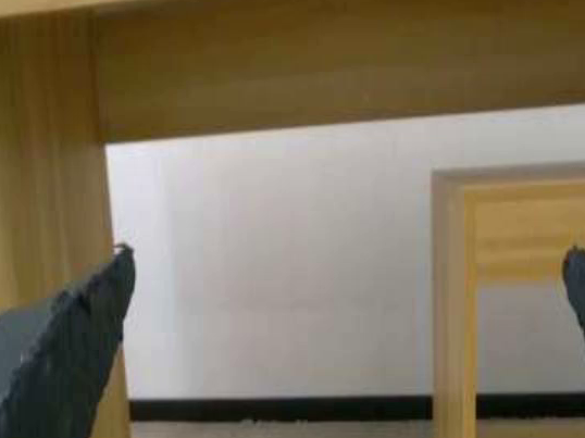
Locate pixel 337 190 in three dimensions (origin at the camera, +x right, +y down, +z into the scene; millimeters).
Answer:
(110, -50, 1282)

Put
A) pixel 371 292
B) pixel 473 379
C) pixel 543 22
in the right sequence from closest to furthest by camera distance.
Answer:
pixel 473 379
pixel 543 22
pixel 371 292

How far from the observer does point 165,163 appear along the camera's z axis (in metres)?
1.346

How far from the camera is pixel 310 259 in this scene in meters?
1.297

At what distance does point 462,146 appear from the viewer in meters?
1.231

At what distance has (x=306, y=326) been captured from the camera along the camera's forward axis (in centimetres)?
130.1

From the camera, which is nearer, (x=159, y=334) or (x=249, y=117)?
(x=249, y=117)

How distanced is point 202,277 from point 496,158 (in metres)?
0.756

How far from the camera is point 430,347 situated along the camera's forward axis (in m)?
1.254

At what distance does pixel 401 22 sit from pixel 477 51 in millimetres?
135

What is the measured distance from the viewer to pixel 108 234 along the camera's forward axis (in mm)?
1036

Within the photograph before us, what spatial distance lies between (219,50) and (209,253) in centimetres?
49.1

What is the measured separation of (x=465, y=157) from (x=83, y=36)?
845 mm

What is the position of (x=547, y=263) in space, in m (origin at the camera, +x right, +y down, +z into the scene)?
(0.315, 0.042, 0.630)

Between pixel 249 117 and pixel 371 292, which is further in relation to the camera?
pixel 371 292

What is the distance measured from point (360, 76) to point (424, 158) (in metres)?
0.385

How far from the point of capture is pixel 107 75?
1.008 m

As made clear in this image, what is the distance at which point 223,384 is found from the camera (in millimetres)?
1339

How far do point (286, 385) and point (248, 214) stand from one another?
340mm

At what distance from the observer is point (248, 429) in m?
1.283

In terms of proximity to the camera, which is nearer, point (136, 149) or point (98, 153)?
point (98, 153)

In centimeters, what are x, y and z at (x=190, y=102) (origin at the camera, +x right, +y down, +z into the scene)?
(-19.0, -16.1, 99.1)

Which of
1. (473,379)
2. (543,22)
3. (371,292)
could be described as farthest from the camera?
(371,292)
